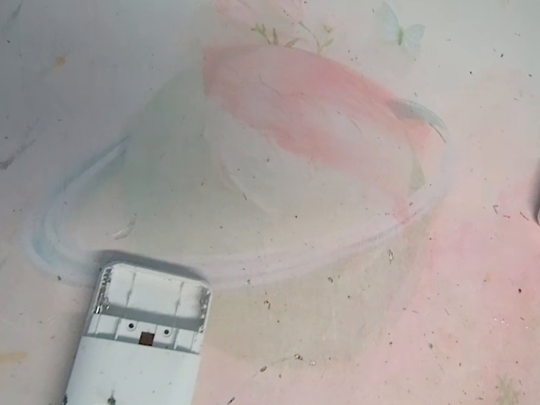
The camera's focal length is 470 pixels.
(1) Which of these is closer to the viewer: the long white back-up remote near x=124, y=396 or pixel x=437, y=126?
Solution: The long white back-up remote near x=124, y=396
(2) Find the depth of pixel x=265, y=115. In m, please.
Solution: 0.312 metres
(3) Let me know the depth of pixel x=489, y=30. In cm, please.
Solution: 40.1 centimetres
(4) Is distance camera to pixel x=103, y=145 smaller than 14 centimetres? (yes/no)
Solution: No
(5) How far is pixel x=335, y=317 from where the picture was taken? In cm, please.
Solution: 28.7 centimetres
